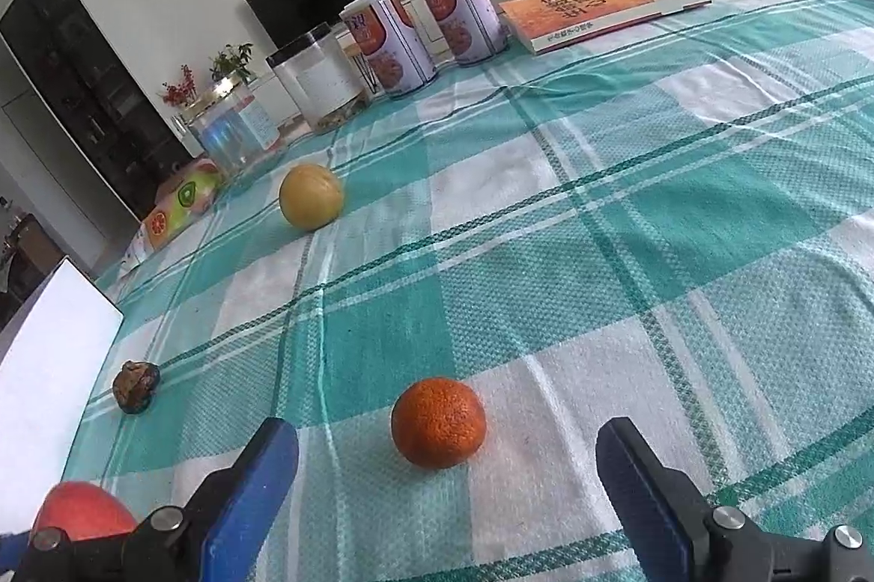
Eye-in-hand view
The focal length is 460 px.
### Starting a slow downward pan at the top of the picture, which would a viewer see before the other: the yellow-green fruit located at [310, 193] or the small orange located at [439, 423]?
the yellow-green fruit

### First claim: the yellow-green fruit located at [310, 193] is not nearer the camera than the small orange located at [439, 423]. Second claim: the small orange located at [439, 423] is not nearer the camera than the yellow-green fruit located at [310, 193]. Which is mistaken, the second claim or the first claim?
the second claim

